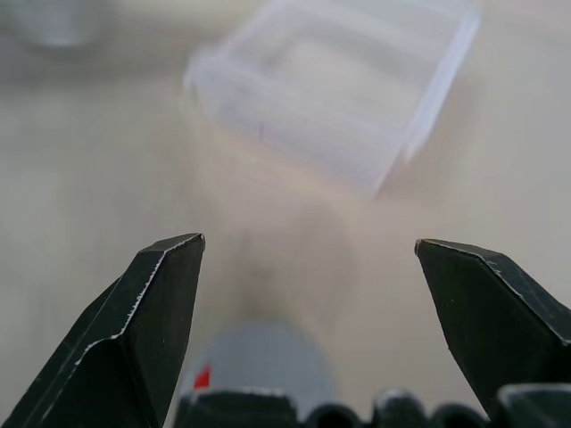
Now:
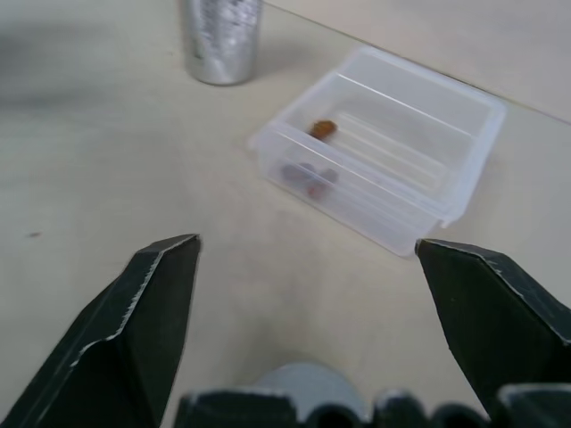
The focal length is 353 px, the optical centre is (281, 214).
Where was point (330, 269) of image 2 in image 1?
[289, 211]
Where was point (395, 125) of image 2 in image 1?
[354, 48]
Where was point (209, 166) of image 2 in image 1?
[146, 111]
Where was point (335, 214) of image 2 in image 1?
[291, 151]
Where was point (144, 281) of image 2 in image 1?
on the gripper
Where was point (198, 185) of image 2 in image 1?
[135, 133]
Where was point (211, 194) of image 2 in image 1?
[150, 143]
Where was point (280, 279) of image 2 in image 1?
[233, 227]
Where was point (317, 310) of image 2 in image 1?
[275, 256]
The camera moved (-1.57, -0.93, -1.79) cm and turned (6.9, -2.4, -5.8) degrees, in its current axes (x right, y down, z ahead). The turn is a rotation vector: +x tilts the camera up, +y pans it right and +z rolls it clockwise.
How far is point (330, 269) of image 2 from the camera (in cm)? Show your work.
Same point in image 1: (289, 211)
Lens distortion: small
Without the rotation = (289, 211) rotated by (-6.9, 2.4, 5.8) degrees = (302, 255)
Parallax in x = 302 - 330 = -28 px
Pixels from centre = 302 - 281 = 21 px
Depth = (focal length × move right - pixels from centre × move ahead) / parallax = (353 × (-1.57) - 21 × (-1.79)) / (-28) = (-554.21 - (-37.59)) / (-28) = -516.62 / (-28) = 18.5 cm
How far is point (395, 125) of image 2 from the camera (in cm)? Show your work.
Same point in image 1: (354, 48)
Lens distortion: small
Without the rotation = (354, 48) rotated by (-6.9, 2.4, 5.8) degrees = (380, 104)
Parallax in y = 104 - 125 = -21 px
Pixels from centre = 104 - 214 = -110 px
Depth = (focal length × move down - pixels from centre × move ahead) / parallax = (353 × (-0.93) - (-110) × (-1.79)) / (-21) = (-328.29 - 196.9) / (-21) = -525.19 / (-21) = 25.0 cm
